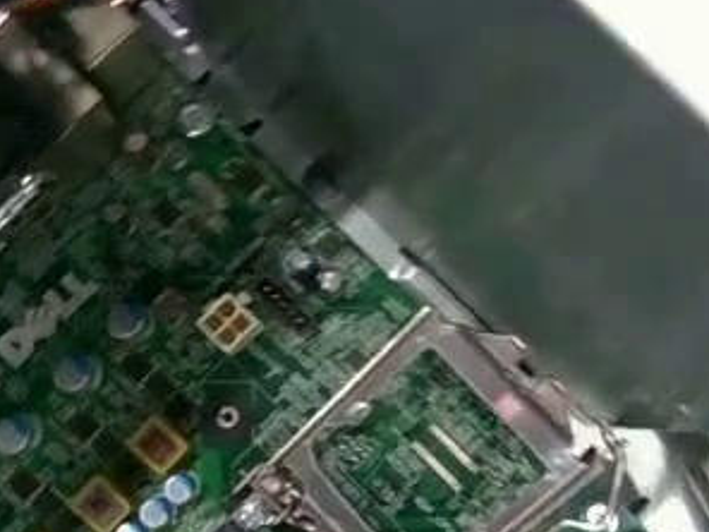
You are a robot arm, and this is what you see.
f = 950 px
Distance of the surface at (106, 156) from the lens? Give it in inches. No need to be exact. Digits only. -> 9
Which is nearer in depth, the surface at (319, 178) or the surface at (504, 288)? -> surface at (504, 288)
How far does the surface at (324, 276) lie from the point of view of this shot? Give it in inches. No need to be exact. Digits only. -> 9
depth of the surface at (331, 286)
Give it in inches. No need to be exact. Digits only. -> 9
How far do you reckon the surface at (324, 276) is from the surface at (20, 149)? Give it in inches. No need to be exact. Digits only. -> 3
